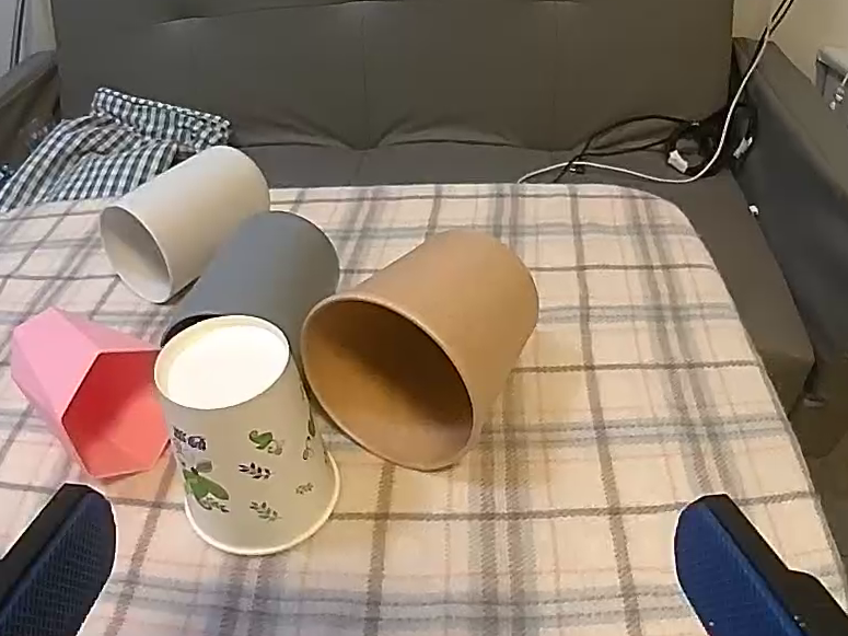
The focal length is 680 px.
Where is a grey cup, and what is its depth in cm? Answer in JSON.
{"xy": [268, 265], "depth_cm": 32.6}
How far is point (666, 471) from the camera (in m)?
0.288
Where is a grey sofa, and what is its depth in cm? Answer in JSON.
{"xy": [399, 24], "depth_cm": 96.5}
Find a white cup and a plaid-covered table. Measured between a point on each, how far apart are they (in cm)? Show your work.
White cup: pixel (181, 221), depth ≈ 39.1 cm
Plaid-covered table: pixel (509, 550), depth ≈ 26.2 cm
Offset in the image plane ≈ 23.2 cm
Depth offset = 39.1 - 26.2 = 12.9 cm
Distance = √(offset in the image plane² + depth offset²) = √(23.2² + 12.9²) = 26.5 cm
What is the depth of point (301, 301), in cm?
32.1
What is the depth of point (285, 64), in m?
1.017
